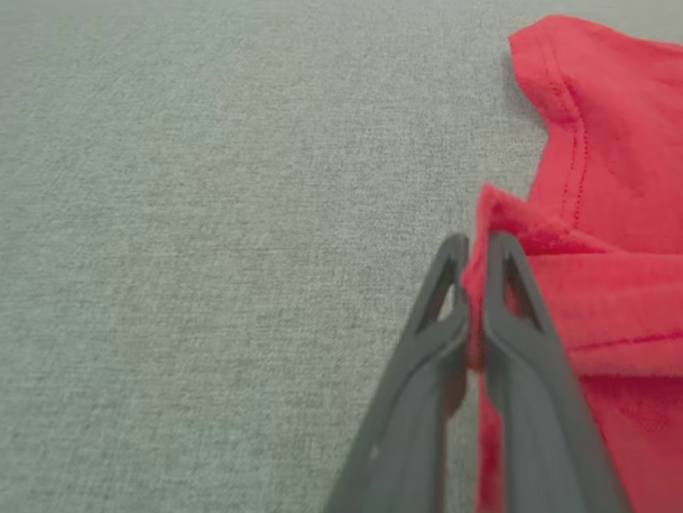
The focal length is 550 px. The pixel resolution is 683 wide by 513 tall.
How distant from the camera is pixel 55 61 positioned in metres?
0.302

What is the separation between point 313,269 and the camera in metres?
0.174

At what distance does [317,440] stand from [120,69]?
0.726 feet

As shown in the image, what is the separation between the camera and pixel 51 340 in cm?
17.4

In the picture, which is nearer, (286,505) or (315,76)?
(286,505)

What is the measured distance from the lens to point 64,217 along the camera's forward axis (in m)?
0.208

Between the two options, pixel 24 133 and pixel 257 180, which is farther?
pixel 24 133

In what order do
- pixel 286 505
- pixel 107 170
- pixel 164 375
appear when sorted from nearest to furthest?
pixel 286 505 → pixel 164 375 → pixel 107 170

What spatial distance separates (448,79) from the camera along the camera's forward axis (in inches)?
9.47

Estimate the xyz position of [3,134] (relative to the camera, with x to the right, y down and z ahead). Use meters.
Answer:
(-0.137, -0.051, 0.254)

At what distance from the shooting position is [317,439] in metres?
0.140

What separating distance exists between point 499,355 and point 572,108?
0.158 meters

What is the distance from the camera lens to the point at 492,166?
193mm

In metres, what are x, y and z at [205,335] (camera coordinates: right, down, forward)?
(-0.037, 0.022, 0.165)

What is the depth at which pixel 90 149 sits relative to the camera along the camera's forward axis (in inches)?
9.24

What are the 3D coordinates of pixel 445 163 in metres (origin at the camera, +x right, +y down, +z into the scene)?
(0.038, -0.034, 0.198)

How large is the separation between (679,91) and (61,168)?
0.822 ft

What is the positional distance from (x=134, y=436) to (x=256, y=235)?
2.68 inches

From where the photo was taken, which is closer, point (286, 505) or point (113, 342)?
point (286, 505)

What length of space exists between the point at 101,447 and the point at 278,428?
0.142 feet

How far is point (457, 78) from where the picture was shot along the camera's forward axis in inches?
9.44

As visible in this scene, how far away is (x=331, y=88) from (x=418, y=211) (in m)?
0.091

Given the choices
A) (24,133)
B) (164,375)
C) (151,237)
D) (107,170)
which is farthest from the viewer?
(24,133)
